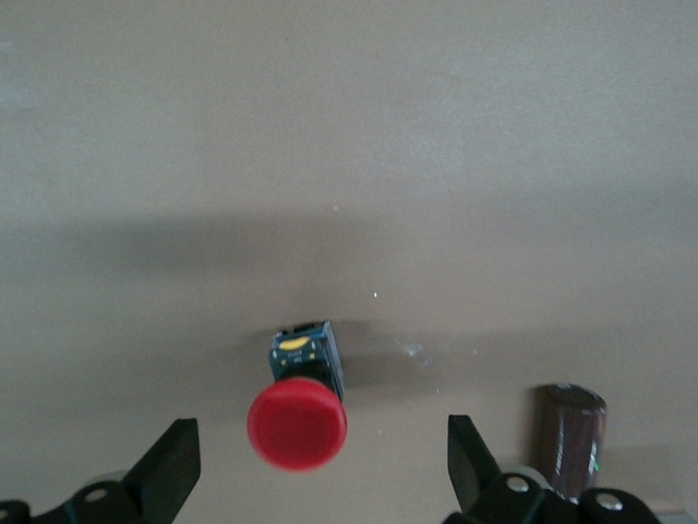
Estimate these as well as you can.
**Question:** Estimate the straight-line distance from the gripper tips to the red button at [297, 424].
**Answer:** 16 mm.

